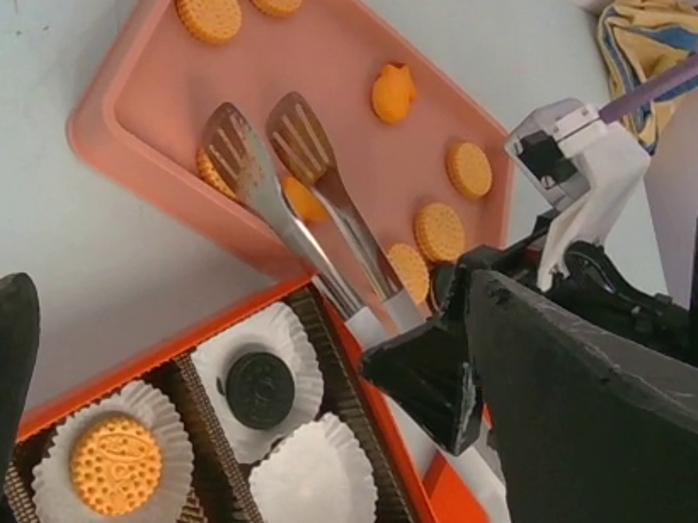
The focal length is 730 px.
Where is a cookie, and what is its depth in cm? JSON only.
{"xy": [118, 454], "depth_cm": 38.2}
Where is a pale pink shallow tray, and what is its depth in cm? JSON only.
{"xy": [167, 77], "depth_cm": 47.1}
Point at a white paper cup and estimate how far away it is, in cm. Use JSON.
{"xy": [312, 486], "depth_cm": 45.7}
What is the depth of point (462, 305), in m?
0.328
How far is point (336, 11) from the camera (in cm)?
57.1
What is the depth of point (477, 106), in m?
0.625
